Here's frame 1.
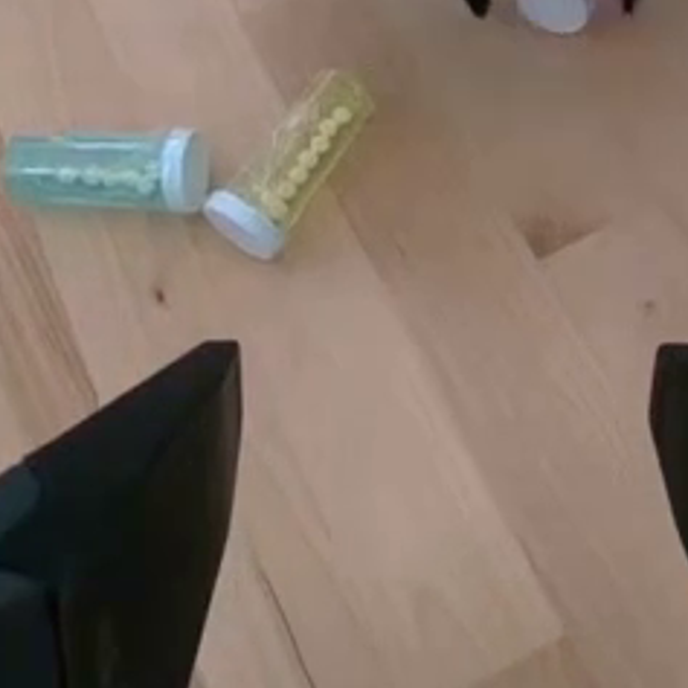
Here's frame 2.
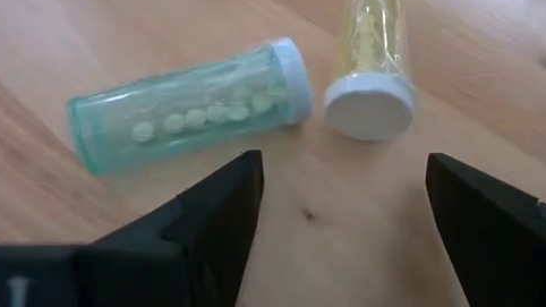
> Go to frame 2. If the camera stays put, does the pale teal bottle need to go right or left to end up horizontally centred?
Right.
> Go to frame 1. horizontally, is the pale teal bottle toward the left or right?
Left.
